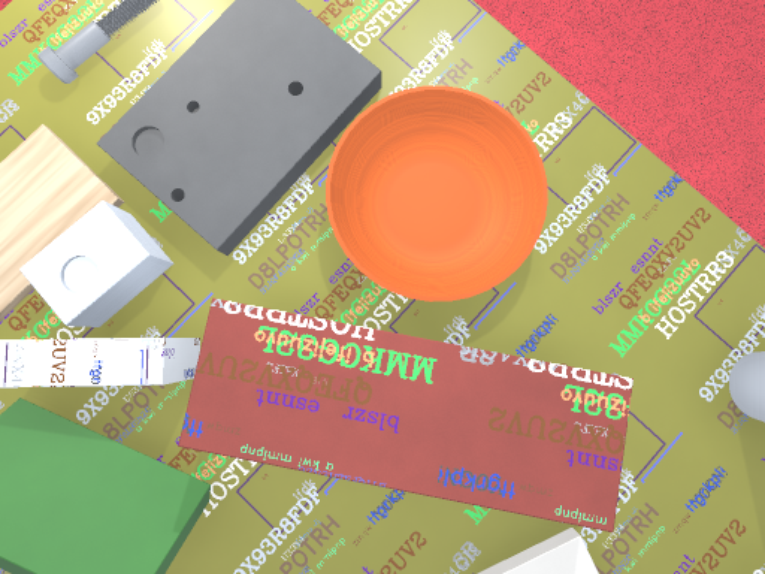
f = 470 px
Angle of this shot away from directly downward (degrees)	6°
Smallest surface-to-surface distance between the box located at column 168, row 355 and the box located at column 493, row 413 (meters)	0.030 m
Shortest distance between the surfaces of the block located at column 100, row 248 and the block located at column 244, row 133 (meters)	0.024 m
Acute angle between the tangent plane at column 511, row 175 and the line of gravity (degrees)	45°
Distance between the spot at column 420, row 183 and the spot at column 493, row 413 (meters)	0.179 m
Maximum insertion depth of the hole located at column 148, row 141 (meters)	0.005 m
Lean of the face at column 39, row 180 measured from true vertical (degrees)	90°
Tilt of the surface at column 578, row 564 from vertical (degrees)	90°
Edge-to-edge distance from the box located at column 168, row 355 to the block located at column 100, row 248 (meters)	0.009 m
